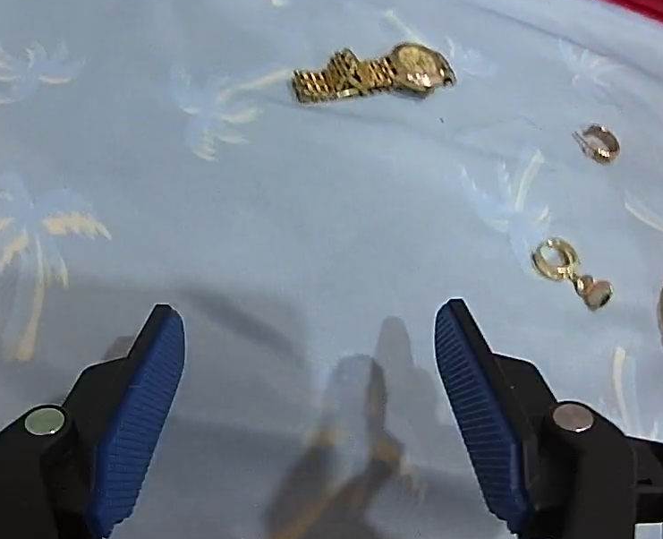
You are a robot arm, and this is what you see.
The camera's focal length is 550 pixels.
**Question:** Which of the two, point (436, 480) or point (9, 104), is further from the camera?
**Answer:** Point (9, 104) is further away.

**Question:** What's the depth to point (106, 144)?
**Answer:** Looks like 16.2 centimeters.

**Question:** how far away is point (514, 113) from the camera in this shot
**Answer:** Point (514, 113) sits about 20.6 centimeters away.

